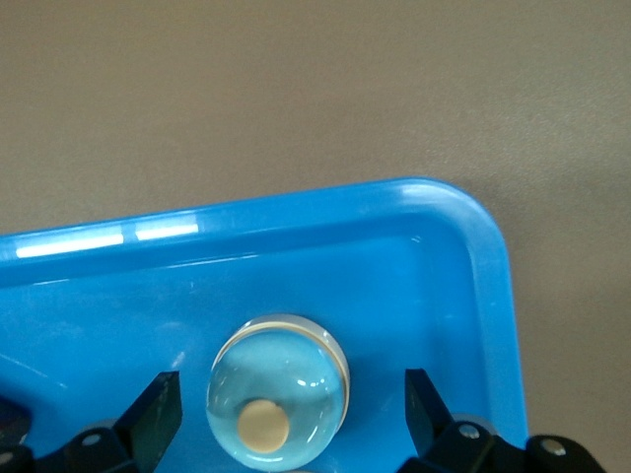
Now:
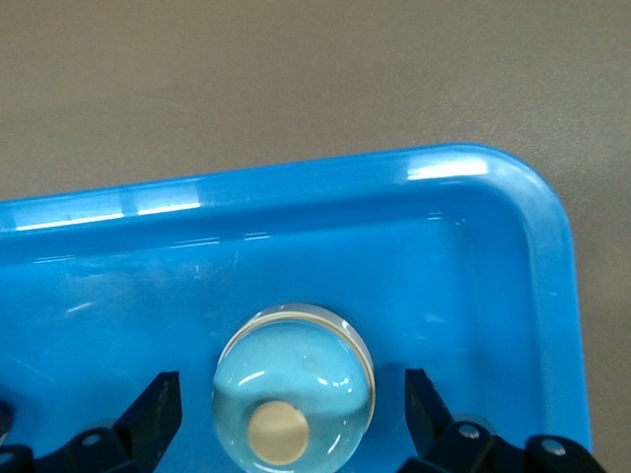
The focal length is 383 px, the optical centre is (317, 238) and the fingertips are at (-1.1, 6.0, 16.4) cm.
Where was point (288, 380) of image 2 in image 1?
[271, 381]
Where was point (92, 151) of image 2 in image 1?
[95, 182]
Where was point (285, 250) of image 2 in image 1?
[271, 267]
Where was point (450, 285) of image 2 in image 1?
[412, 293]
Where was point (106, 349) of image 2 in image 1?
[113, 357]
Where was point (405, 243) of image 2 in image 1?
[374, 260]
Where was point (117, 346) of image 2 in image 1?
[122, 354]
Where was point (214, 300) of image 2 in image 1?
[208, 311]
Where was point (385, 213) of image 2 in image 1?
[356, 234]
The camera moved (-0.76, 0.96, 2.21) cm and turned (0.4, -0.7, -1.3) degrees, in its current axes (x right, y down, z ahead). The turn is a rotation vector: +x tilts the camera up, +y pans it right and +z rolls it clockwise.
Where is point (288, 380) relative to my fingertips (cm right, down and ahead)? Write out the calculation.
Match in image 1: (271, 381)
Lens distortion: small
With the camera's turn undone = (271, 381) rotated by (-0.4, 0.7, 1.3) degrees = (272, 383)
Disparity in x = 272 - 288 = -16 px
Pixels from centre = 272 - 317 = -45 px
Depth = (focal length * move right - pixels from centre * move ahead) / disparity = (383 * (-0.76) - (-45) * 2.21) / (-16) = (-291.08 - (-99.45)) / (-16) = -191.63 / (-16) = 12.0 cm
Right of the camera = (x - centre x) * depth / focal length = (288 - 317) * 12.0 / 383 = -0.9 cm
Down from the camera = (y - centre y) * depth / focal length = (380 - 238) * 12.0 / 383 = 4.4 cm
Offset = (right, down, depth) - fingertips = (-0.9, 4.4, 12.0) - (-1.1, 6.0, 16.4) = (0.2, -1.6, -4.4) cm
Between the fingers? no
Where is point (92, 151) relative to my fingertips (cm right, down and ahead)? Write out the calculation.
Match in image 1: (95, 182)
Lens distortion: small
With the camera's turn undone = (95, 182) rotated by (-0.4, 0.7, 1.3) degrees = (103, 180)
Disparity in y = 180 - 151 = 29 px
Pixels from centre = 180 - 238 = -58 px
Depth = (focal length * move down - pixels from centre * move ahead) / disparity = (383 * 0.96 - (-58) * 2.21) / 29 = (367.68 - (-128.18)) / 29 = 495.86 / 29 = 17.1 cm
Right of the camera: about -10.2 cm
Down from the camera: about -3.9 cm
Offset = (right, down, depth) - fingertips = (-10.2, -3.9, 17.1) - (-1.1, 6.0, 16.4) = (-9.1, -9.9, 0.7) cm
Between the fingers? no
